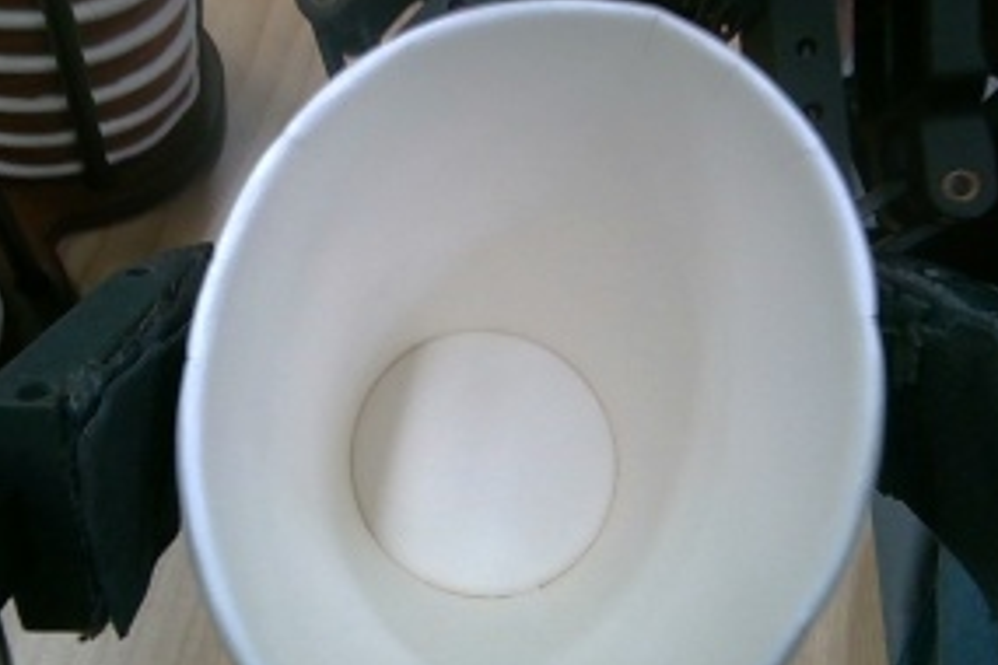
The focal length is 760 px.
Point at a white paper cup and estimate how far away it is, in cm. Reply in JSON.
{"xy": [534, 397], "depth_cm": 13.1}
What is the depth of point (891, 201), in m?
0.119
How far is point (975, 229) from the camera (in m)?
0.319
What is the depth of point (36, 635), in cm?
17.5
